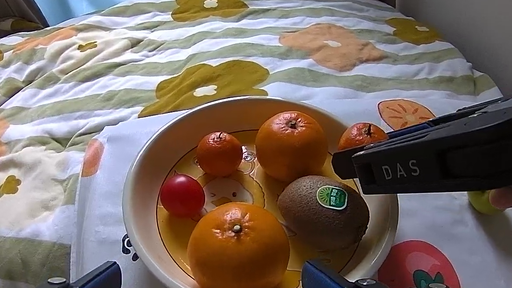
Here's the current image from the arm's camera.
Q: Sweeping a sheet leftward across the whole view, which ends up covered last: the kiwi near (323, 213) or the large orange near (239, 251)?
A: The large orange.
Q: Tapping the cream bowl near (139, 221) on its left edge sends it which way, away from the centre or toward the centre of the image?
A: Toward the centre.
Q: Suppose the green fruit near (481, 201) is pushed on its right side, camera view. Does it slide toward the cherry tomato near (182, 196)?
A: Yes.
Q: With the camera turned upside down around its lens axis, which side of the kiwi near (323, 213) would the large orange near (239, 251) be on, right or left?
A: Right.
